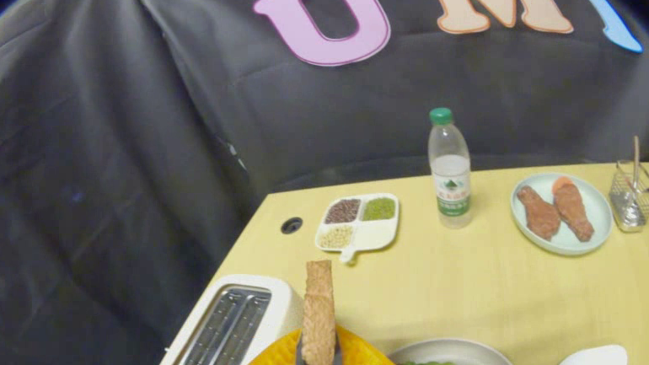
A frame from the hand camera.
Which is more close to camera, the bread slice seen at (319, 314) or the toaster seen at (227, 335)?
the bread slice
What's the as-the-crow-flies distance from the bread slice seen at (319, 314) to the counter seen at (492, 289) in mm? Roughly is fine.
322 millimetres
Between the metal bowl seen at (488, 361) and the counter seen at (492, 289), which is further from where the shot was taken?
the counter
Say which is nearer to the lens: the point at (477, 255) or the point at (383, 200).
the point at (477, 255)
